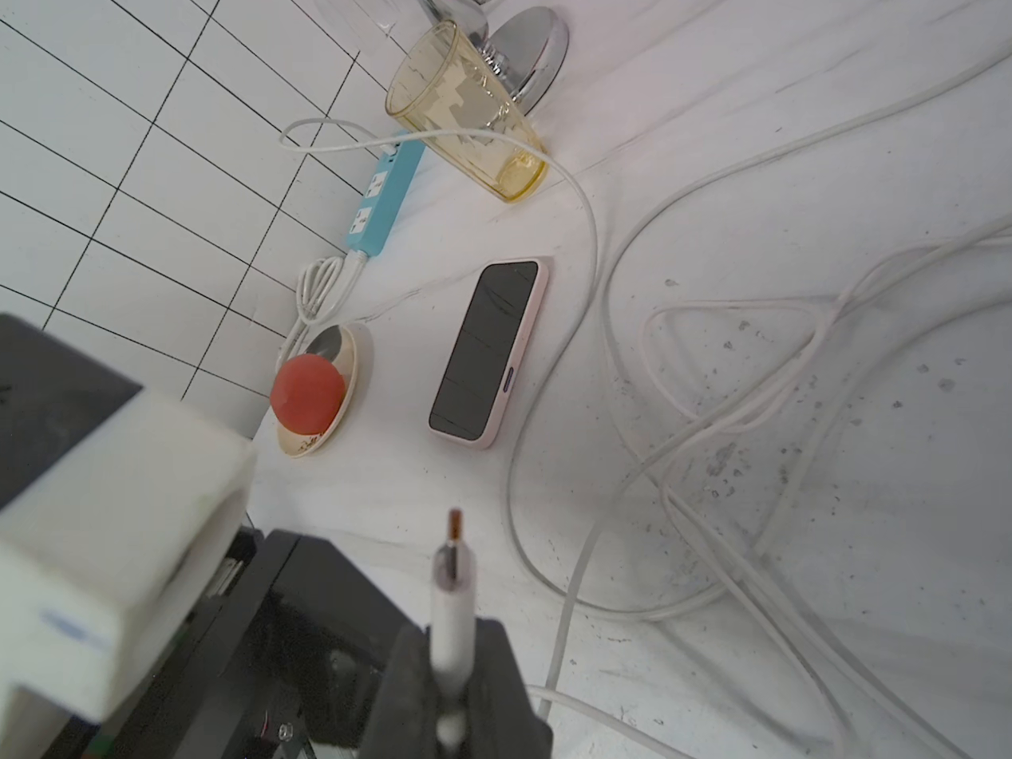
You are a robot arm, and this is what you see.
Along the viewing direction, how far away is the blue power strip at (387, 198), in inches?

26.8 in

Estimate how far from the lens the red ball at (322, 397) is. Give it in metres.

0.563 m

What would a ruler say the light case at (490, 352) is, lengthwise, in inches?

5.9 in

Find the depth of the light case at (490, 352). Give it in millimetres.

438 mm

